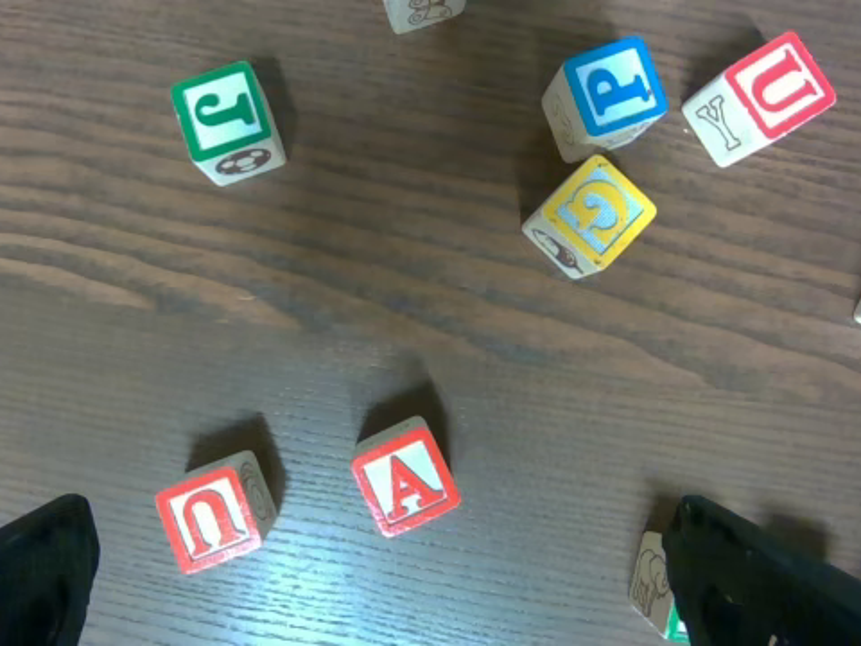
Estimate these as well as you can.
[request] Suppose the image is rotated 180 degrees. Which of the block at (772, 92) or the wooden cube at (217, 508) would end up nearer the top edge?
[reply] The wooden cube.
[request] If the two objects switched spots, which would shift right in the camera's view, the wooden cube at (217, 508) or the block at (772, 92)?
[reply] The wooden cube.
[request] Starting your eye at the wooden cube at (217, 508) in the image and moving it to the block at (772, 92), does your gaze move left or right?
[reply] Right.
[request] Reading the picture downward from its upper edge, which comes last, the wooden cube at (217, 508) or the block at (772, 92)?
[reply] The wooden cube.
